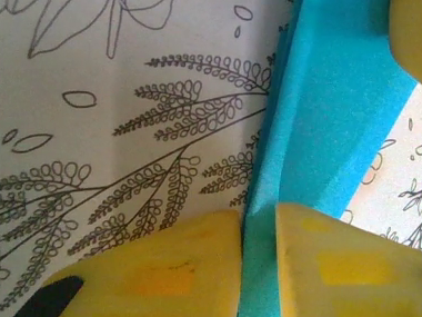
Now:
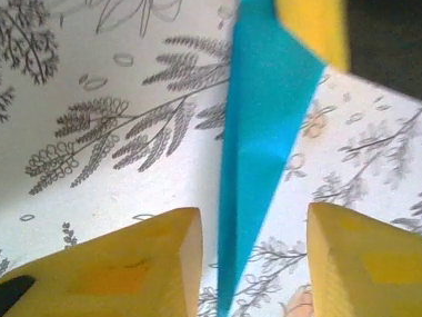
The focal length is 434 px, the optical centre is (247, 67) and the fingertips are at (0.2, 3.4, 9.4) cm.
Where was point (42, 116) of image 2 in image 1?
out of view
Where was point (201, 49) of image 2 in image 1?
[208, 72]
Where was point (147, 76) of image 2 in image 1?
[121, 121]
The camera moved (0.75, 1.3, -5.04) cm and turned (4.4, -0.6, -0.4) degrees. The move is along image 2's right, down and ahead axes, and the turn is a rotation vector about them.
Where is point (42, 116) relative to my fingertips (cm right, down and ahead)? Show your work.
Same point in image 1: out of view, so can't triangulate
Depth ≈ 11.5 cm
Right of the camera = (x - centre x) × depth / focal length = (42 - 247) × 11.5 / 434 = -5.4 cm
Down from the camera = (y - centre y) × depth / focal length = (116 - 67) × 11.5 / 434 = 1.3 cm
From the fingertips = (right, down, depth) - fingertips = (-5.4, 1.3, 11.5) - (0.2, 3.4, 9.4) = (-5.6, -2.1, 2.1) cm
Is that point where the fingertips would close? no
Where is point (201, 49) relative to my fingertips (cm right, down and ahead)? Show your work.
Same point in image 1: (208, 72)
Lens distortion: small
With the camera's turn undone = (208, 72) rotated by (-4.4, 0.6, 0.4) degrees = (212, 105)
Disparity in y = 105 - 49 = 56 px
Pixels from centre = 105 - 67 = 38 px
Depth = (focal length × move down - pixels from centre × move ahead) / disparity = (434 × 1.3 - 38 × (-5.04)) / 56 = (564.2 - (-191.52)) / 56 = 755.72 / 56 = 13.5 cm
Right of the camera = (x - centre x) × depth / focal length = (201 - 247) × 13.5 / 434 = -1.4 cm
Down from the camera = (y - centre y) × depth / focal length = (49 - 67) × 13.5 / 434 = -0.6 cm
From the fingertips = (right, down, depth) - fingertips = (-1.4, -0.6, 13.5) - (0.2, 3.4, 9.4) = (-1.6, -4.0, 4.1) cm
Is that point where the fingertips would close? no
